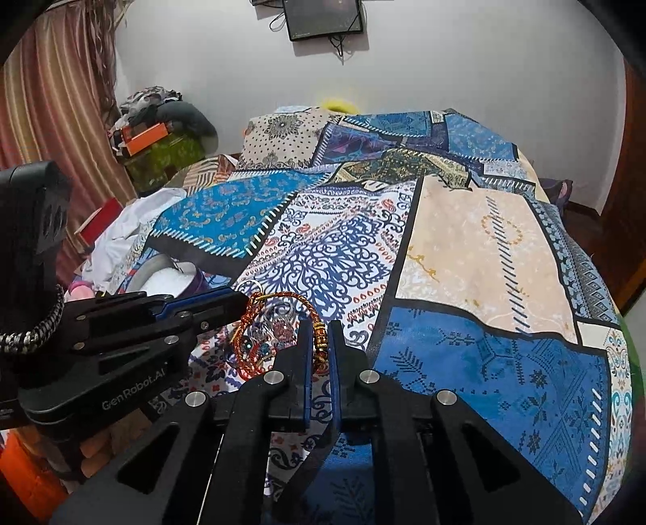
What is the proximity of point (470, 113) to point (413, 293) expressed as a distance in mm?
1499

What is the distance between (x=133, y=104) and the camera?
1.097m

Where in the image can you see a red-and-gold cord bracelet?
[279,323]

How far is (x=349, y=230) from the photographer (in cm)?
20.7

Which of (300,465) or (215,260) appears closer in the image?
(300,465)

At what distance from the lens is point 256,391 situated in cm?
7.1

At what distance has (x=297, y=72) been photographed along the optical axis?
1.135m

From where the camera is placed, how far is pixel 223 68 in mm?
1157

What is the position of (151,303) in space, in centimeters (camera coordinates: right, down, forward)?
(-10.5, 2.3, 13.4)

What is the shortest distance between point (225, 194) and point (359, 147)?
15.20 inches

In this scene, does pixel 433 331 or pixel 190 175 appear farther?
pixel 190 175

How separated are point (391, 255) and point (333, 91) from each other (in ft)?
4.658

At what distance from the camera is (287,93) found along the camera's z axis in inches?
49.12

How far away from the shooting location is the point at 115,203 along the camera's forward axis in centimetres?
94.2

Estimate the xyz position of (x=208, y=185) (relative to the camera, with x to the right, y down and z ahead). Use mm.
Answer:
(-461, -352, 971)

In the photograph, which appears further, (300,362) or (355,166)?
(355,166)

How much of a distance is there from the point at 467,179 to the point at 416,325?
318 mm

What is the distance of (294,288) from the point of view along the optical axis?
177 mm
